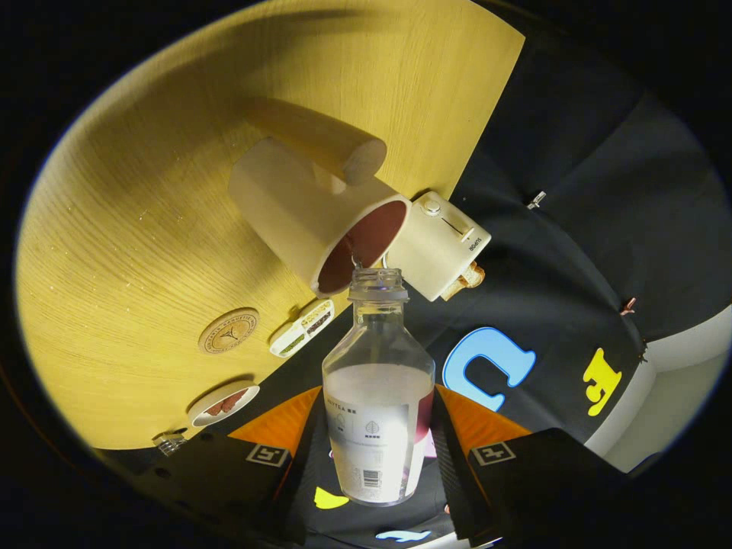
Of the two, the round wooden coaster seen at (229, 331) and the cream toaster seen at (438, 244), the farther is the cream toaster.
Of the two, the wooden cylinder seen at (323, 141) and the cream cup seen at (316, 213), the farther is the cream cup.
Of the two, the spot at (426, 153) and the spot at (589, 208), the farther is the spot at (589, 208).
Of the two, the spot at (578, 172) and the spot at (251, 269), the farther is the spot at (578, 172).
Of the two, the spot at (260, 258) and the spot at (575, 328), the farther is the spot at (575, 328).
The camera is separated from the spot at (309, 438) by 0.080 meters.
